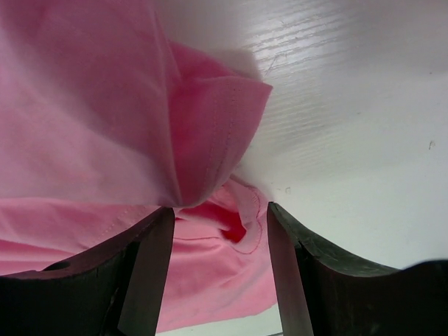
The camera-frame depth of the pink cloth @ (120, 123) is 0.107 m.
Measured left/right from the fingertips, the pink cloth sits 0.035 m left.
